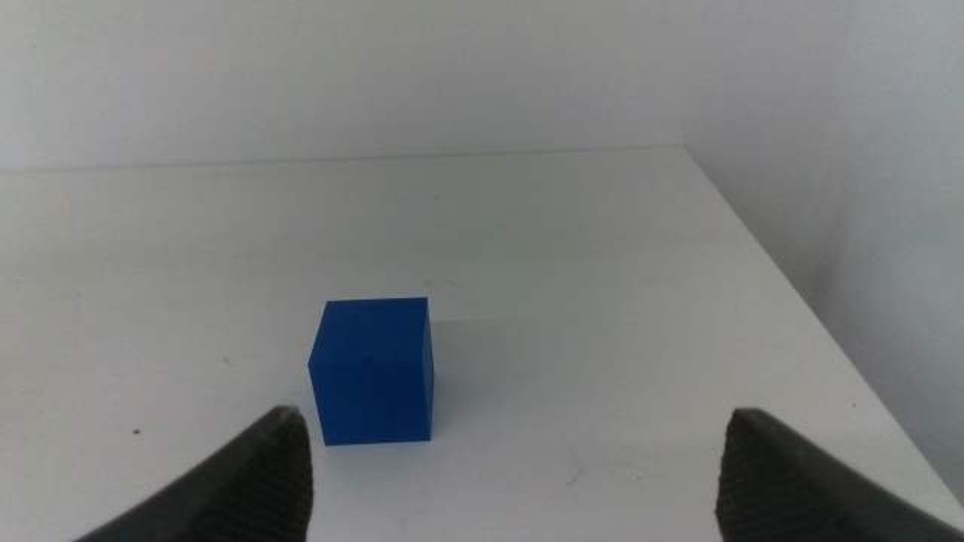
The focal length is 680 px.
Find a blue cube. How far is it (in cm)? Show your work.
Location: (372, 371)
Edges: (367, 300), (373, 443)
Size in the image = √((373 - 367)² + (443 - 300)²) = 143 px
Physical size ≈ 6.8 cm
Depth = focal length · physical size / size in the image = 680 · 6.8 / 143 = 32.3 cm
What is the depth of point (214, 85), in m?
0.60
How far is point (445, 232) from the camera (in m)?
0.50
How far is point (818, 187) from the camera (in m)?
0.66
